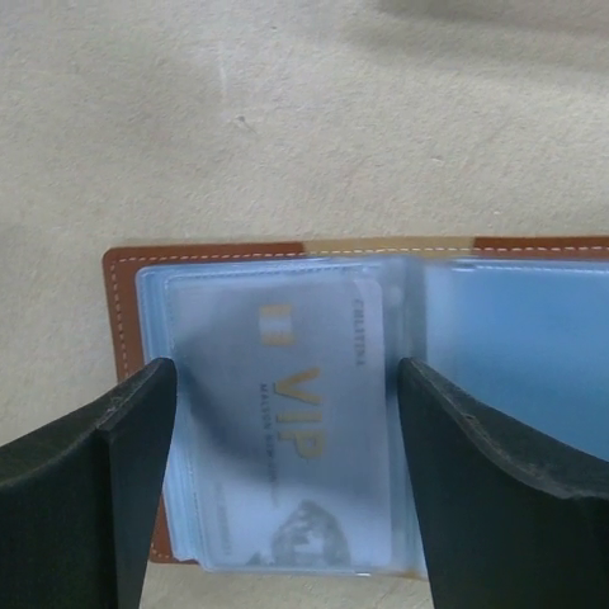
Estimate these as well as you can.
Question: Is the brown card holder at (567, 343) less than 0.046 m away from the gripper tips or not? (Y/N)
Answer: N

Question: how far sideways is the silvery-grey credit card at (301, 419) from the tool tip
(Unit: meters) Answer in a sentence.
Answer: Measured left/right from the fingertips, the silvery-grey credit card at (301, 419) sits 0.004 m to the right.

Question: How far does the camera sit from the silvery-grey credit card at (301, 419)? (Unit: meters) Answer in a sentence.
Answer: The silvery-grey credit card at (301, 419) sits 0.151 m from the camera.

